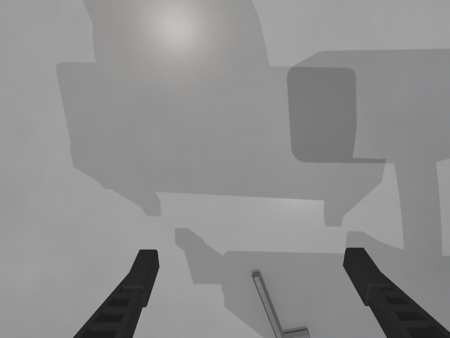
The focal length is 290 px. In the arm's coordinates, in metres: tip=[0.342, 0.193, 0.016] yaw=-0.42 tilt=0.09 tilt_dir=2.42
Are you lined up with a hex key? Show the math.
Hex key: at (272, 313)
Where the gripper would land: (251, 227)
Gap right in the image ~ 0.015 m
Gap up in the image ~ -0.057 m
Image right, in the arm's axes = (cos(yaw), sin(yaw)) = (cos(-0.42), sin(-0.42)) = (0.913, -0.408)
Image up, in the arm's axes = (-sin(yaw), cos(yaw)) = (0.408, 0.913)
Move = gap right * image right + gap up * image up = 0.015 * (0.913, -0.408) + (-0.057) * (0.408, 0.913) = (-0.010, -0.058) m
Target = tip + move = (0.342, 0.193) + (-0.010, -0.058) = (0.332, 0.135) m
Length of the move = sqrt((-0.010)**2 + (-0.058)**2) = 0.059 m
Lined up (within 0.02 m)? 0.059 >= 0.02, so no
